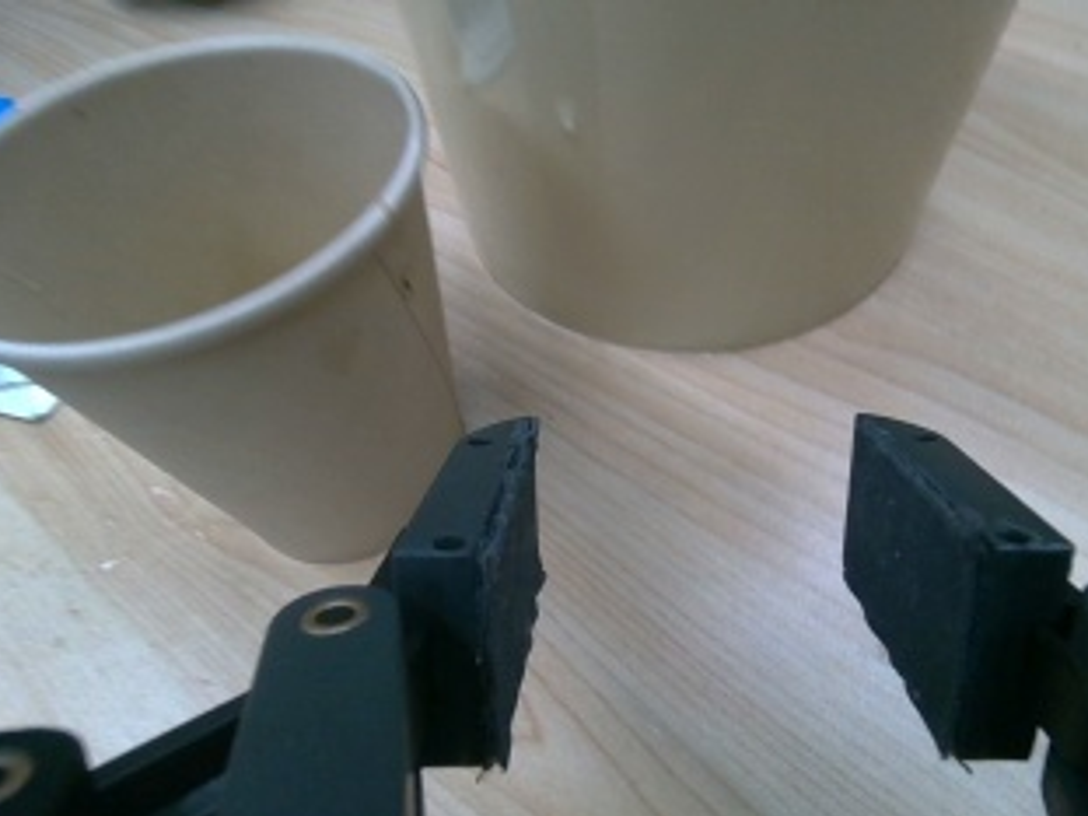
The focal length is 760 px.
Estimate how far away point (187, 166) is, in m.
0.143
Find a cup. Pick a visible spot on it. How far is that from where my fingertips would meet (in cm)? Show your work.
Where the fingertips would meet: at (688, 478), depth: about 11.2 cm
Cup: at (183, 278), depth: about 15.3 cm
Forward = object depth - fingertip depth = 15.3 - 11.2 = 4.1 cm
Right of the fingertips: about -9.9 cm
Down from the fingertips: about -3.7 cm
Distance = sqrt(forward^2 + right^2 + down^2) = sqrt(4.1^2 + (-9.9)^2 + (-3.7)^2) = 11.3 cm
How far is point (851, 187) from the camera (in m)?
0.160
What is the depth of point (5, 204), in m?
0.121
